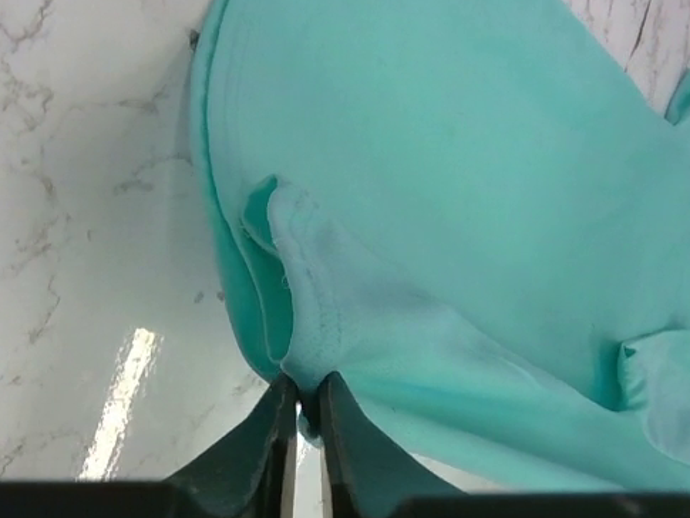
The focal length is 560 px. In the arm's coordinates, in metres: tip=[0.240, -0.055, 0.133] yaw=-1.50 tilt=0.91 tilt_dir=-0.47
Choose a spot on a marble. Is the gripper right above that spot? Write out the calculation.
Marble: pixel (40, 333)
Going straight down, the gripper lands at: (158, 325)
Offset right in the picture ≈ -0.049 m
Offset up in the picture ≈ 0.001 m
Picture right, in the arm's axes = (cos(yaw), sin(yaw)) = (cos(-1.50), sin(-1.50)) = (0.071, -0.997)
Picture up, in the arm's axes = (-sin(yaw), cos(yaw)) = (0.997, 0.071)
Move = offset right * picture right + offset up * picture up = -0.049 * (0.071, -0.997) + 0.001 * (0.997, 0.071) = (-0.002, 0.049) m
New position = tip + move = (0.240, -0.055) + (-0.002, 0.049) = (0.238, -0.006) m
Length of the move = sqrt((-0.002)^2 + 0.049^2) = 0.049 m
Lined up (within 0.02 m)? 0.049 >= 0.02, so no
